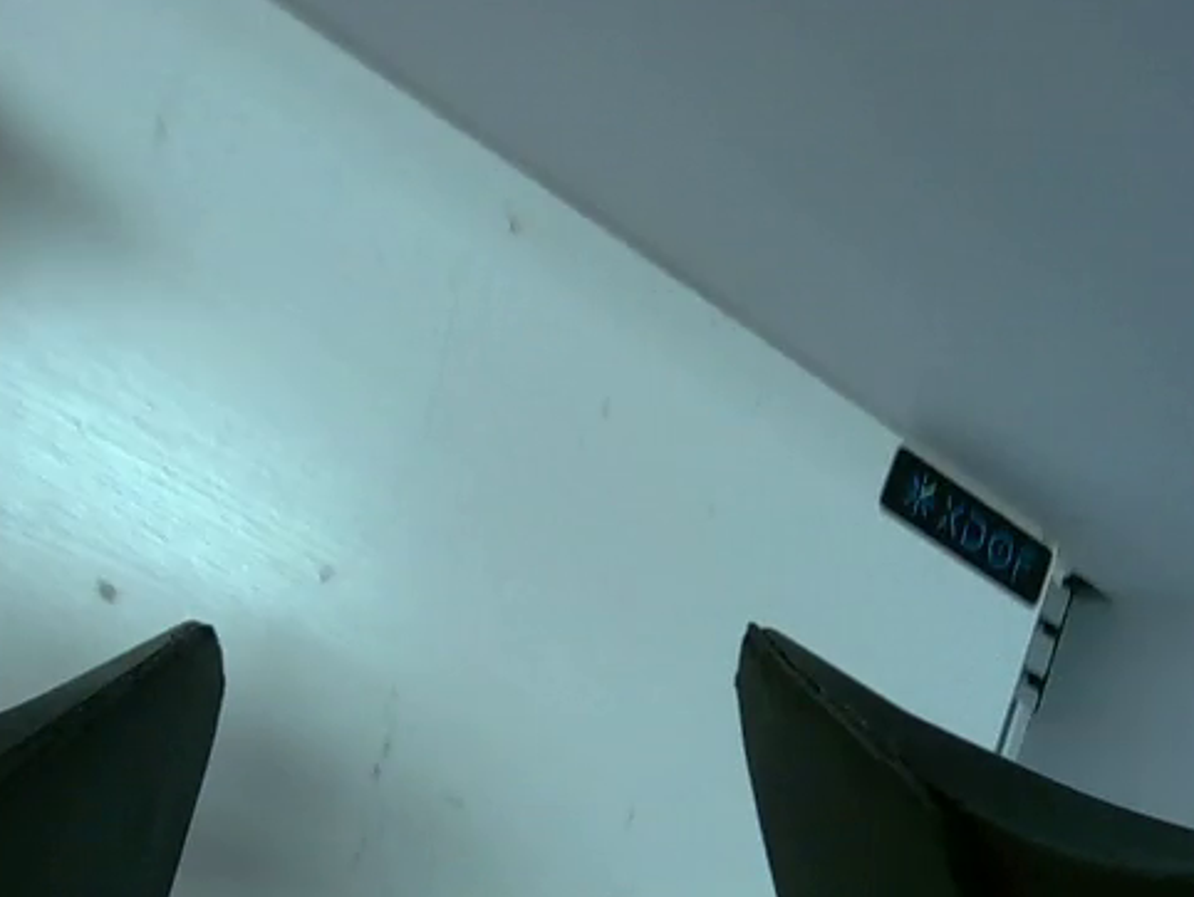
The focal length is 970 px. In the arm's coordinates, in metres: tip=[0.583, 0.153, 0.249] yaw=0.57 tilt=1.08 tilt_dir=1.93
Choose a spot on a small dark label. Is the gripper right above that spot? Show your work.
Small dark label: pixel (962, 529)
Going straight down, the gripper lands at: (279, 671)
Gap right in the picture ≈ 0.324 m
Gap up in the picture ≈ 0.074 m
Picture right, in the arm's axes = (cos(yaw), sin(yaw)) = (cos(0.57), sin(0.57)) = (0.842, 0.540)
Picture up, in the arm's axes = (-sin(yaw), cos(yaw)) = (-0.540, 0.842)
Move = gap right × picture right + gap up × picture up = 0.324 × (0.842, 0.540) + 0.074 × (-0.540, 0.842) = (0.233, 0.237) m
Target = tip + move = (0.583, 0.153) + (0.233, 0.237) = (0.816, 0.390) m
Distance to move = √(0.233² + 0.237²) = 0.332 m
Lined up (within 0.02 m)? 0.332 ≥ 0.02, so no
